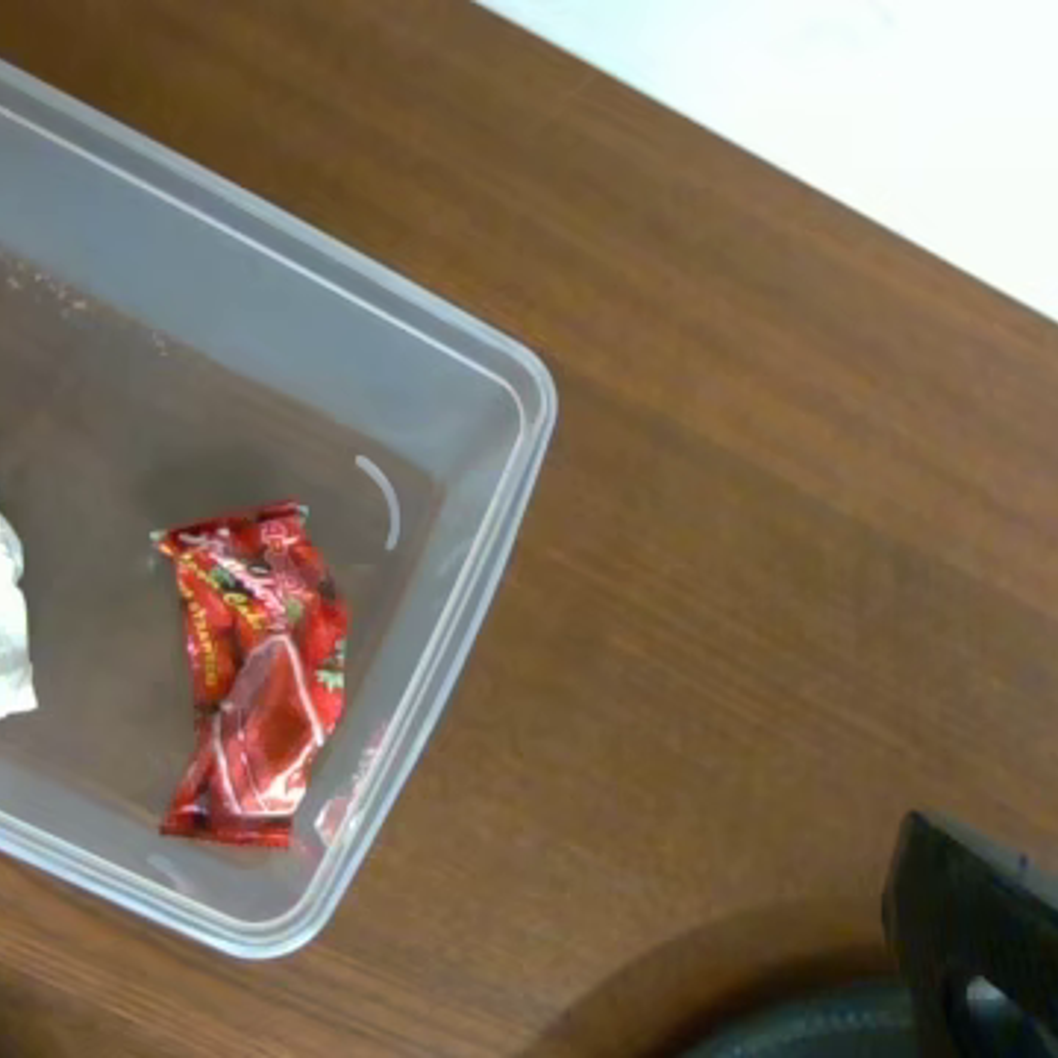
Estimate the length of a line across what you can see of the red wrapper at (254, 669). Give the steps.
Physical span: about 10.9 cm
Opposite edges: (251, 513), (258, 845)
Span in the image = sqrt((258 - 251)^2 + (845 - 513)^2) = 332 px
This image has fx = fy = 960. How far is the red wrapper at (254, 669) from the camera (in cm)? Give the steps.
Distance from the camera = focal length * physical span / span in the image = 960 * 10.9 / 332 = 31.5 cm
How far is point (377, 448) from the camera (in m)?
0.375
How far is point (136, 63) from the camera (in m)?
0.400
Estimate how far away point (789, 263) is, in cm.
44.1
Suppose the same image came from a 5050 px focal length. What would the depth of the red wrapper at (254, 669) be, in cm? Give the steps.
Distance from the camera = focal length * physical span / span in the image = 5050 * 10.9 / 332 = 165.8 cm
